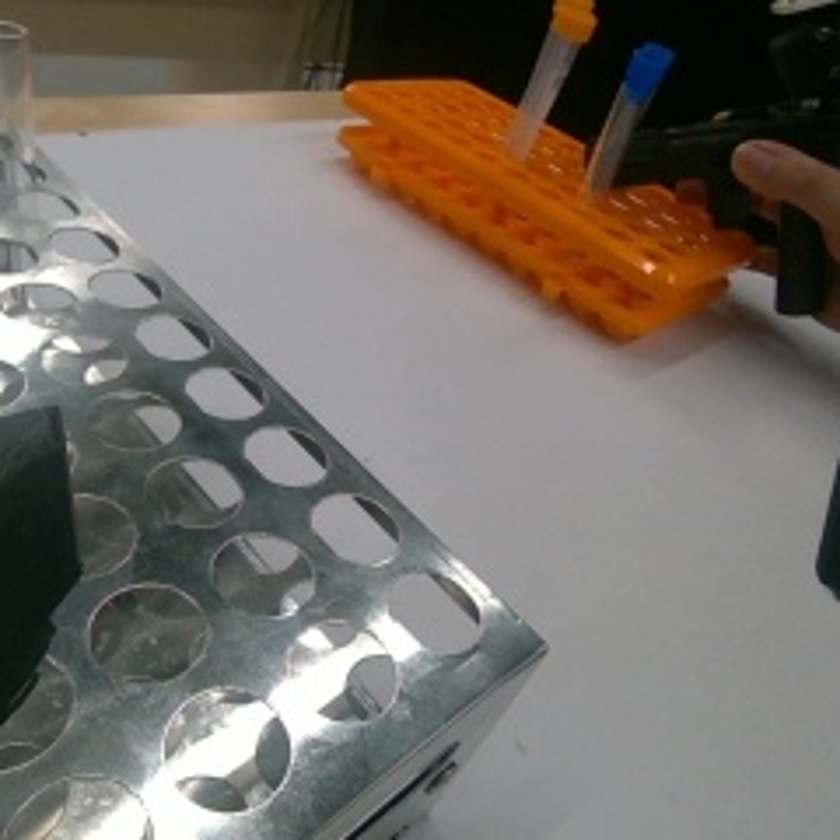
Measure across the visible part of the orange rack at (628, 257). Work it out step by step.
Actual span ≈ 24.7 cm
Edges: (345, 98), (709, 301)
Span in the image = sqrt((709 - 345)^2 + (301 - 98)^2) = 417 px
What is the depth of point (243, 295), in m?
0.348
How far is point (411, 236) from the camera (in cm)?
44.2
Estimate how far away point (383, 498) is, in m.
0.165
